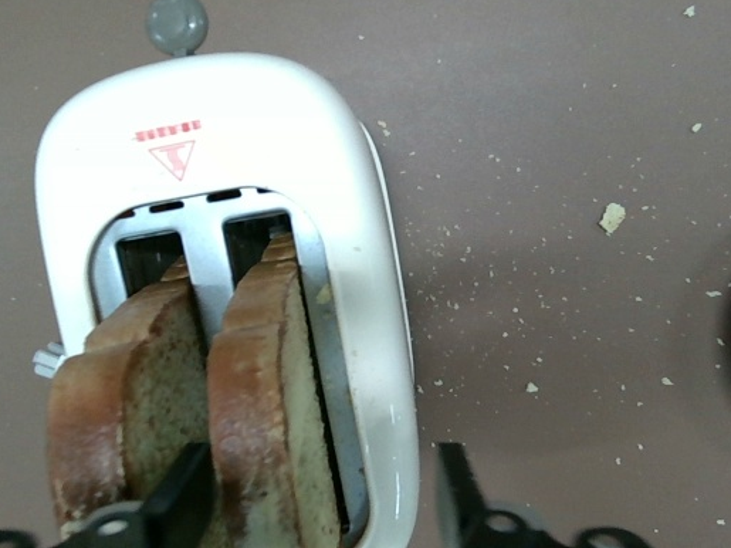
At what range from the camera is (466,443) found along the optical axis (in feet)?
1.243

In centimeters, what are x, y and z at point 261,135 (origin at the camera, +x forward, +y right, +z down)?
(19.1, -3.6, -4.9)

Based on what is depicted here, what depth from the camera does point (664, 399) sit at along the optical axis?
0.370 metres

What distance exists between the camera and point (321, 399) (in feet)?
0.708

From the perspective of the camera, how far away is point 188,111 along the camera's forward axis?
189mm

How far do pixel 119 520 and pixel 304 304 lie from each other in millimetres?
105

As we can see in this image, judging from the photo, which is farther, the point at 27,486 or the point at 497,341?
the point at 27,486

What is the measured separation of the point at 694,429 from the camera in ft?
1.224

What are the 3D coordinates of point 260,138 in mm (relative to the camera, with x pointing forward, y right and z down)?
(191, -37, -48)

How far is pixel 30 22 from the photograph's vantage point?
340 mm

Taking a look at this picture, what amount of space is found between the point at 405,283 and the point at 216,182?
0.619 feet

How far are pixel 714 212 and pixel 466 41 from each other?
19.2cm

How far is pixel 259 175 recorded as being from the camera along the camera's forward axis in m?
0.194

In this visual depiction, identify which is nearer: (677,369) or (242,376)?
(242,376)

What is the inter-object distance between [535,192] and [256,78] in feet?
0.714

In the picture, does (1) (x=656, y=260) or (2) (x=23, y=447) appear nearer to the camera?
(1) (x=656, y=260)

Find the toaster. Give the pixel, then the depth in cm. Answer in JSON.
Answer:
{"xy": [354, 196], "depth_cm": 19.9}

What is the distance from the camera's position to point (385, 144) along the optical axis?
34.8 cm
